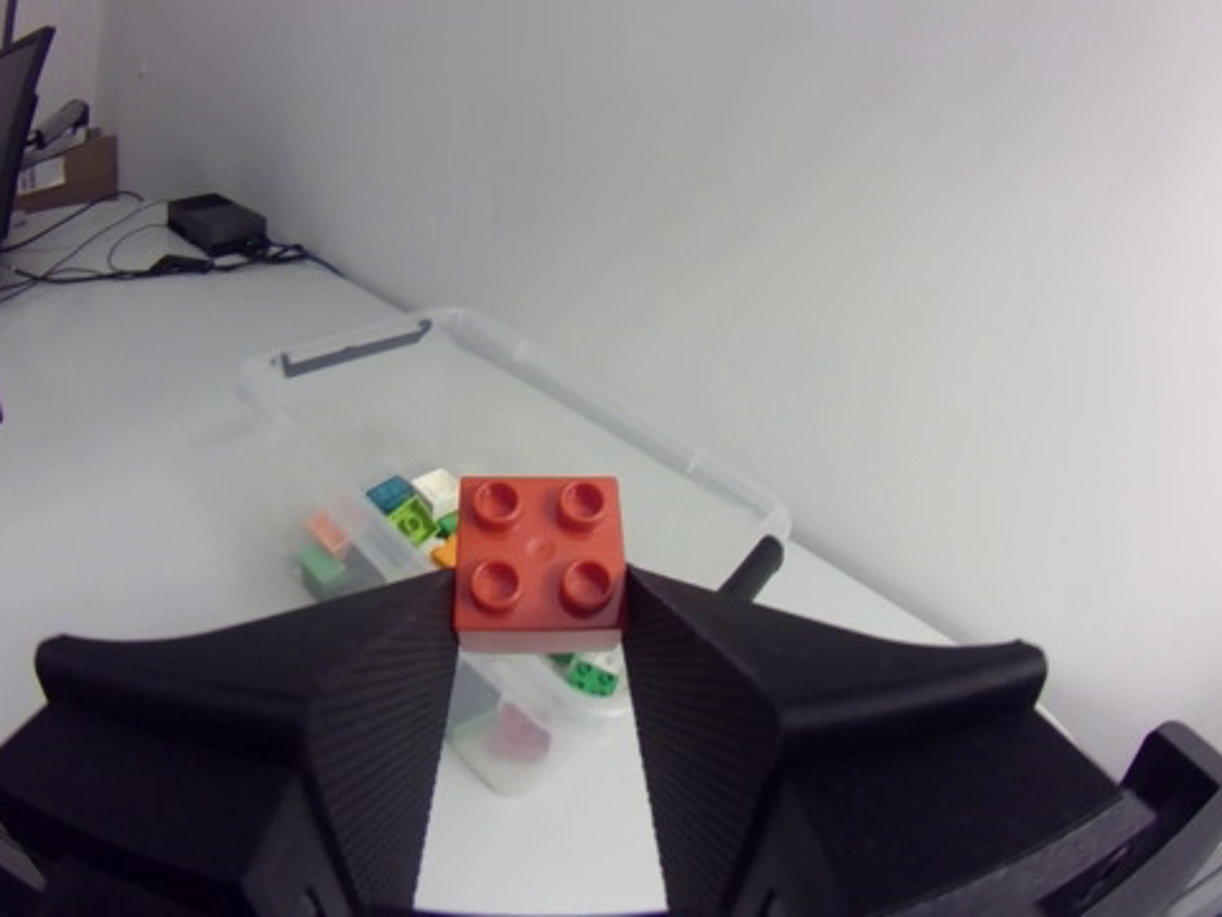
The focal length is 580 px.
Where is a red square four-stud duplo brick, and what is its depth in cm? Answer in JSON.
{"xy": [538, 561], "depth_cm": 10.1}
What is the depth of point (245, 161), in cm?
95.6
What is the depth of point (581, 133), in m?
0.56
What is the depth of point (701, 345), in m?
0.57
